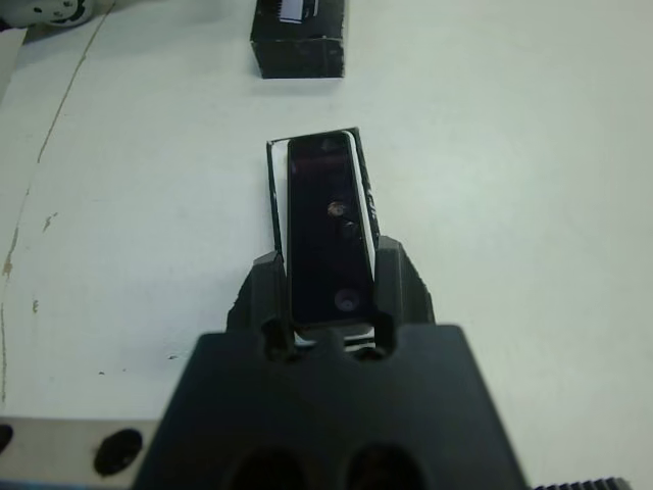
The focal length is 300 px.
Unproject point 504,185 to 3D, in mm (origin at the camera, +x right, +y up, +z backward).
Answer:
(95, 44, -172)

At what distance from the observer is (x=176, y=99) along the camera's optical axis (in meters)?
0.199

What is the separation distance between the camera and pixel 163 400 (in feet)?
0.483

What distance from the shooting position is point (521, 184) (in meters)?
0.171

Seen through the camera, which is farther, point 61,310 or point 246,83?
point 246,83

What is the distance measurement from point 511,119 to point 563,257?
3.50 inches

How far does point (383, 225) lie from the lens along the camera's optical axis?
168 mm

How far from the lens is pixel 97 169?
0.612ft

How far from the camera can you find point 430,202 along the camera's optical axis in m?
0.171

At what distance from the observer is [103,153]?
0.622 feet

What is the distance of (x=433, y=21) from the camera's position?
0.209m

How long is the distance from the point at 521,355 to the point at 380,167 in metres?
0.124

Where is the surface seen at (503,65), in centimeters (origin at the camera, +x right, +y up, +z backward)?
(10.8, 12.8, -19.5)

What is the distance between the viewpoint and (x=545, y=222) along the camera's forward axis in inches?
6.47

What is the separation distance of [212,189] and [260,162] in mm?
32

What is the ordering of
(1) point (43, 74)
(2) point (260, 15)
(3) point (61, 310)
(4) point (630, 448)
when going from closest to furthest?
(4) point (630, 448)
(3) point (61, 310)
(2) point (260, 15)
(1) point (43, 74)

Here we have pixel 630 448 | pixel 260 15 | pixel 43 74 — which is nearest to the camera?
pixel 630 448

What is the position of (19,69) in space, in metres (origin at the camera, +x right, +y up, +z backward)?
(-0.242, 0.146, -0.216)

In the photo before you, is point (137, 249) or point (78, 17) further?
point (78, 17)

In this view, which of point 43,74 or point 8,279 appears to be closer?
point 8,279

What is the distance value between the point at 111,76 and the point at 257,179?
14.0cm

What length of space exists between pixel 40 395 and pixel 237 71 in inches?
8.69

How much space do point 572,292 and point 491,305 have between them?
42mm
